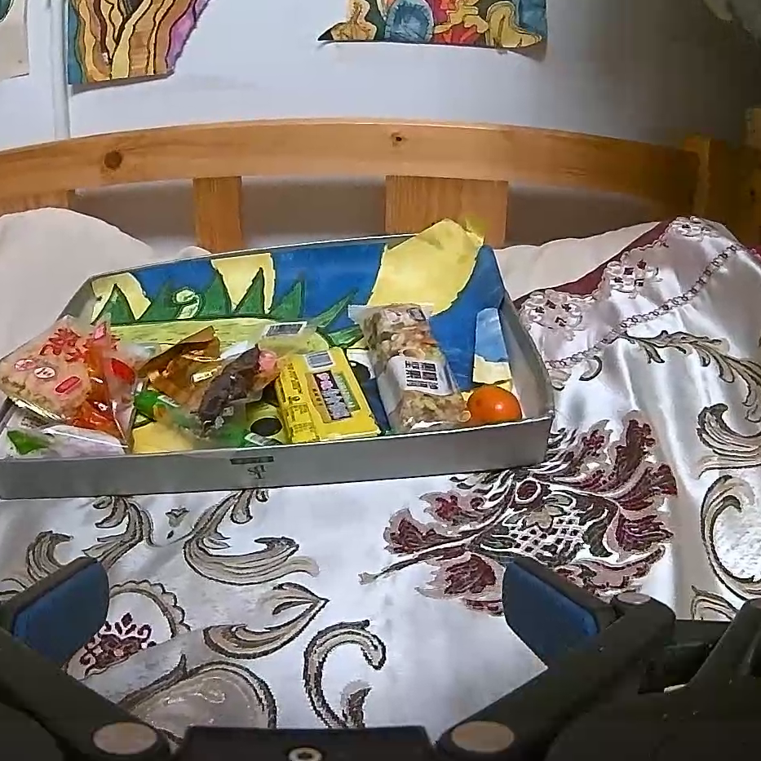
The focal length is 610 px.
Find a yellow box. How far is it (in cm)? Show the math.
Location: (323, 403)
Edge pixels: (278, 404), (361, 390)
Size in the image = √((361 − 278)² + (404 − 390)²) = 84 px
Real size ≈ 5.0 cm
Distance from the camera = focal length × real size ÷ size in the image = 610 × 5.0 ÷ 84 = 36.3 cm
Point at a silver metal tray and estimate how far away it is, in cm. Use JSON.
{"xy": [518, 444], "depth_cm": 32.0}
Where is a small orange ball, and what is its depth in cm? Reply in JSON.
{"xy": [491, 403], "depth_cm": 33.0}
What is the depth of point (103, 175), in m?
0.57
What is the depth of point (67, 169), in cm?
56.6
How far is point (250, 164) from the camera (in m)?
0.55
